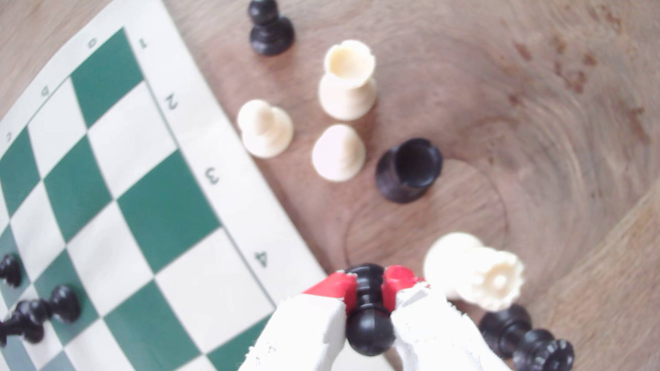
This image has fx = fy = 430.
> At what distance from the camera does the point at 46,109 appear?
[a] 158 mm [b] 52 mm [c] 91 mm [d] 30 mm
a
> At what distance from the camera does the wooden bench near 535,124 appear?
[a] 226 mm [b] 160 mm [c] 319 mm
b
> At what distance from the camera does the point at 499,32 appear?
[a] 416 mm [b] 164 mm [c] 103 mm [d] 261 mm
b
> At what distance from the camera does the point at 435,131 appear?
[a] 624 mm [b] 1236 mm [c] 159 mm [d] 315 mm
c
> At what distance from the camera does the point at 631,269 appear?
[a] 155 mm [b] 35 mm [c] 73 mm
a
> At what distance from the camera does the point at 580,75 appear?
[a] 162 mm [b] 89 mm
a
